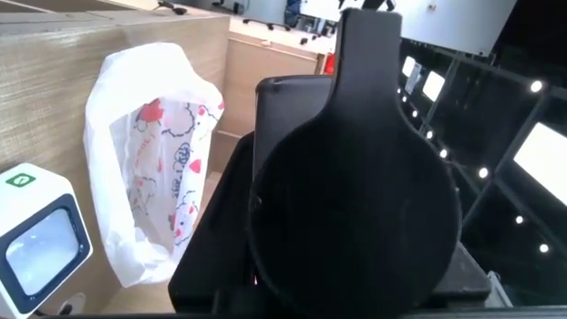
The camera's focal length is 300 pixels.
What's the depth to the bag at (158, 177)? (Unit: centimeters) 51.4 centimeters
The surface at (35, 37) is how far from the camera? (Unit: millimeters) 280 millimeters
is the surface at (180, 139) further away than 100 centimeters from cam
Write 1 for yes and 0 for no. 0
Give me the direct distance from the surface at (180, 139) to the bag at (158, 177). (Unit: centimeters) 8.0 centimeters
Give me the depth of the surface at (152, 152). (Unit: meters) 0.511 meters
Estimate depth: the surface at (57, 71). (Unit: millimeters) 315 millimeters
